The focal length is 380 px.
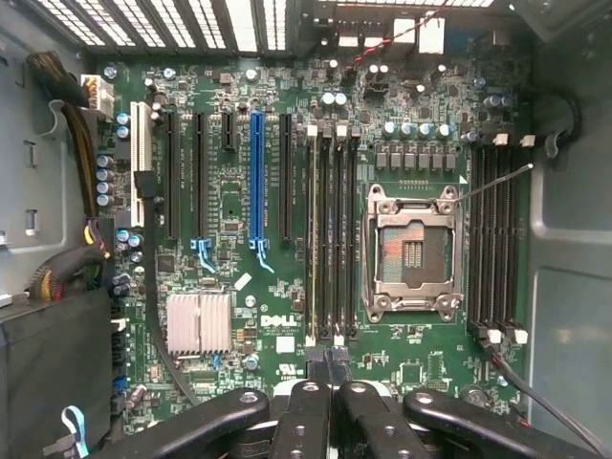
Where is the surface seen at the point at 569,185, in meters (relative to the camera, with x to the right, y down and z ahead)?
(0.183, -0.034, 0.258)

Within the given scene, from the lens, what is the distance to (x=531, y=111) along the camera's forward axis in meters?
0.289

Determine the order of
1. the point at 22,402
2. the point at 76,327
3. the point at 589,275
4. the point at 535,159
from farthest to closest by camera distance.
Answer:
the point at 535,159 → the point at 589,275 → the point at 76,327 → the point at 22,402

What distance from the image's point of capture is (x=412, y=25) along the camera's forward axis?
252 mm

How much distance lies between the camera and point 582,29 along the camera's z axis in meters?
0.217

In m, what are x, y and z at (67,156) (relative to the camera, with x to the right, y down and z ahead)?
(-0.158, -0.052, 0.249)

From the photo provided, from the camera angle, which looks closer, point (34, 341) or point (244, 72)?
point (34, 341)

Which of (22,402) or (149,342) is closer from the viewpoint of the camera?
(22,402)

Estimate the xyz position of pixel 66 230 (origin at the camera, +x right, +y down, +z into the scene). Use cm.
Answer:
(-15.8, -0.2, 24.7)

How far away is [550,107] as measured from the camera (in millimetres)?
271

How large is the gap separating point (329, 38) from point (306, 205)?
0.399ft

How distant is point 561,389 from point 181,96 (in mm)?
341

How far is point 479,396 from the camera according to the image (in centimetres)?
29.0

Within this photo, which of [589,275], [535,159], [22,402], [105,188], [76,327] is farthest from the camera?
[535,159]

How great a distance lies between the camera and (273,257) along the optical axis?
281mm

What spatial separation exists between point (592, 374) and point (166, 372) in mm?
288

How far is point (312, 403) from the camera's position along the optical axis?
100 mm

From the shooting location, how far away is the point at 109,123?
27.1 centimetres

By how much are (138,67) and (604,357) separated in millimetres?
363

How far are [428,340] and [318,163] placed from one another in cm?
16.0

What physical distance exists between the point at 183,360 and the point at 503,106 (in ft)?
1.002

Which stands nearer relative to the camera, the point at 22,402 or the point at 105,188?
the point at 22,402

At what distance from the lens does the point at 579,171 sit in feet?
0.818
